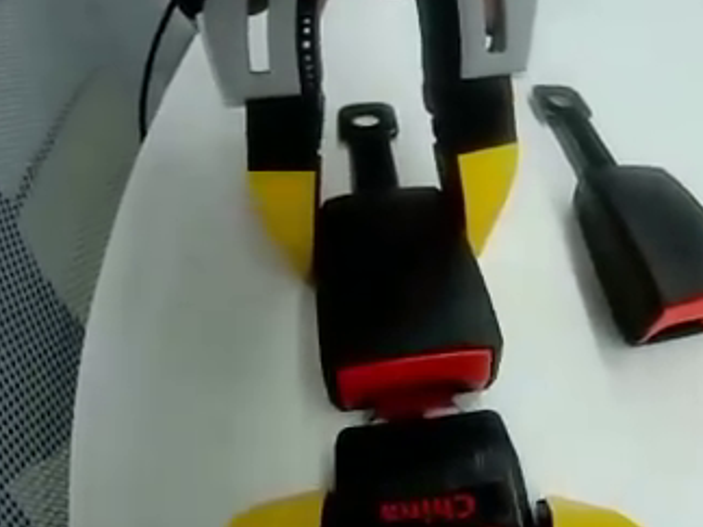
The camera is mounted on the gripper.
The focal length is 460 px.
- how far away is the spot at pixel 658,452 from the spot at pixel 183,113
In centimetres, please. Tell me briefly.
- Close to 29.3cm.
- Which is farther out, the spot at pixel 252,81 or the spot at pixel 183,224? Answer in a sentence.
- It would be the spot at pixel 183,224.
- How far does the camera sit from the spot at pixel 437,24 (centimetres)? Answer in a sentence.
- That's 12.6cm.
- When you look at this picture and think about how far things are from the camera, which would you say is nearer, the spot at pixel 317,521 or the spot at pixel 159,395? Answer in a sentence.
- The nearer one is the spot at pixel 317,521.
